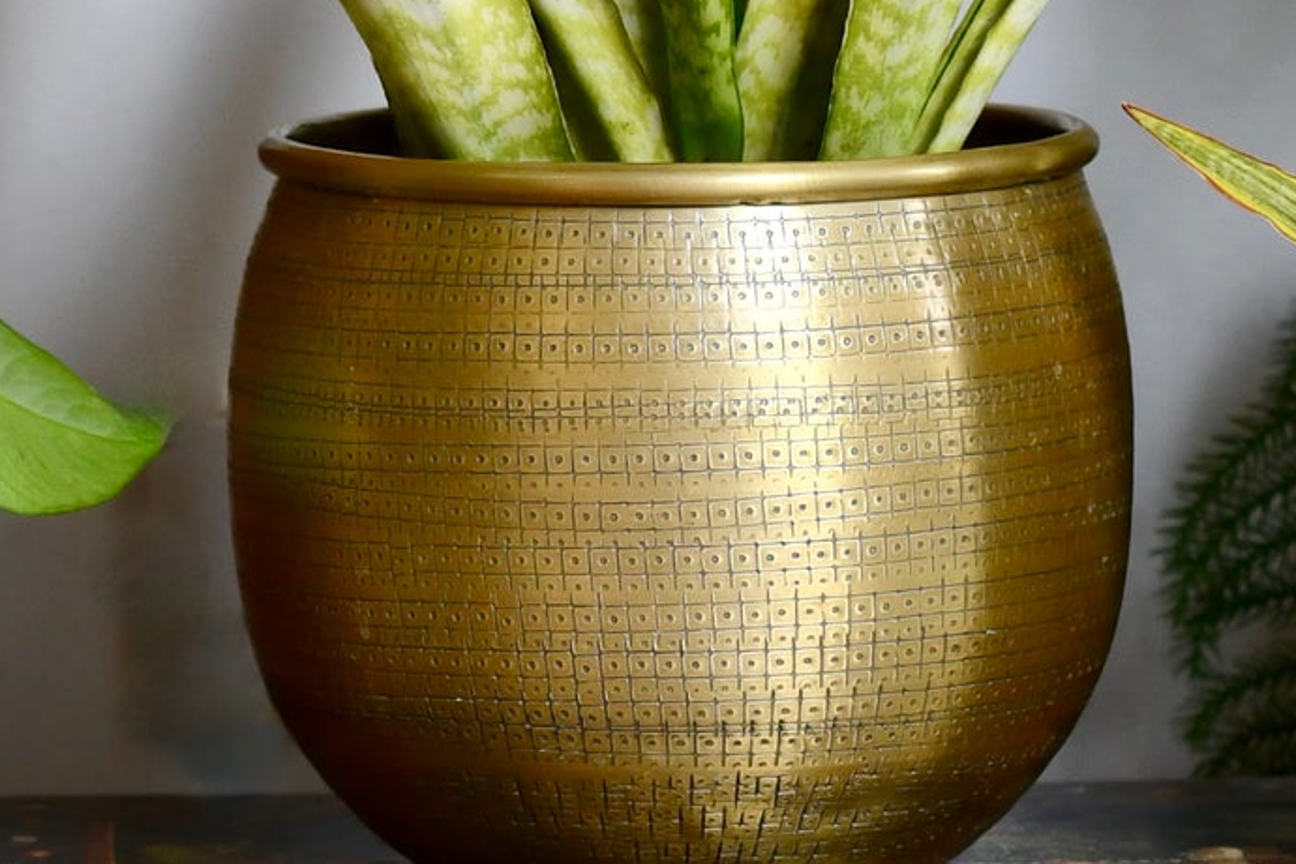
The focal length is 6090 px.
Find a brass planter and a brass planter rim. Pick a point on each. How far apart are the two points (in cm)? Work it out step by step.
Brass planter: pixel (681, 505), depth ≈ 141.3 cm
Brass planter rim: pixel (672, 182), depth ≈ 141.8 cm
Difference across the image ≈ 7.5 cm
Depth difference = 141.8 - 141.3 = 0.5 cm
Distance = √(difference across the image² + depth difference²) = √(7.5² + 0.5²) = 7.5 cm
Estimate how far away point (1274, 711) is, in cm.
168.2
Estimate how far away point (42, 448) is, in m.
1.373
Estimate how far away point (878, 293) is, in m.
1.431
